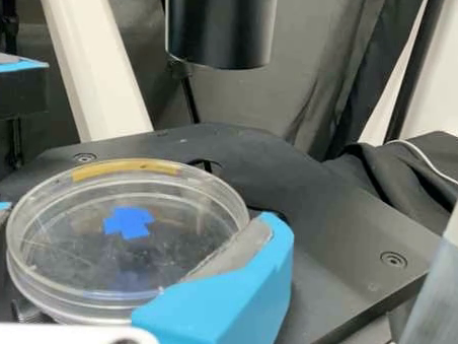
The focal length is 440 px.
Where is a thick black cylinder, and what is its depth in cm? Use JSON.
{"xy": [223, 3], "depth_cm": 17.0}
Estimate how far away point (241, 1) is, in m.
0.17
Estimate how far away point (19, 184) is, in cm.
23.4
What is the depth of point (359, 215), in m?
0.24
